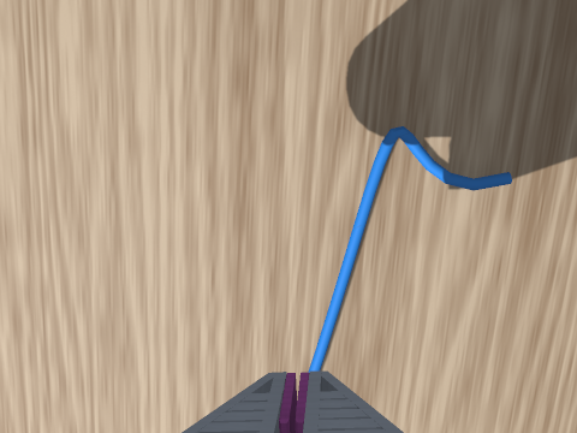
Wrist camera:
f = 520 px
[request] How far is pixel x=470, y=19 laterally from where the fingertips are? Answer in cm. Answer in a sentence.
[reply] The lateral move that lines the hand up with pixel x=470, y=19 is 5.6 centimetres to the right.
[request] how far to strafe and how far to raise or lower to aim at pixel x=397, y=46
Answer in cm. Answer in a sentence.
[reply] In the plane at right angles to the fingers, the tool must move to align with pixel x=397, y=46 by 3.1 centimetres to the right and 8.7 centimetres up.
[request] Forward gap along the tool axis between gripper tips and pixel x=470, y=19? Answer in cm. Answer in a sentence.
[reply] Only counting the approach direction, pixel x=470, y=19 is forward of the fingertip plane by 8.6 centimetres.
